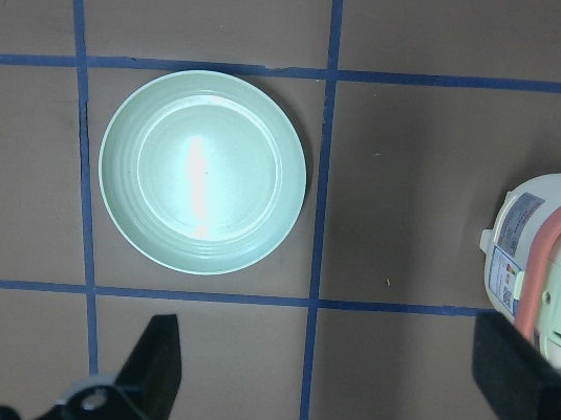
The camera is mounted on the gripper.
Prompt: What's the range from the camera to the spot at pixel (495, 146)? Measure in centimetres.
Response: 47.7 cm

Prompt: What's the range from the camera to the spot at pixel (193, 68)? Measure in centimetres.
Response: 47.3 cm

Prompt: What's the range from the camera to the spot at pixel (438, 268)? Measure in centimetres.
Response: 50.2 cm

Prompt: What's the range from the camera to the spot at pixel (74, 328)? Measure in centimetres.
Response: 52.6 cm

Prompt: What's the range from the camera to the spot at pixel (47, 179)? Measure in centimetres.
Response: 49.8 cm

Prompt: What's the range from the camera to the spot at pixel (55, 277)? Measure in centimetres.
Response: 51.7 cm

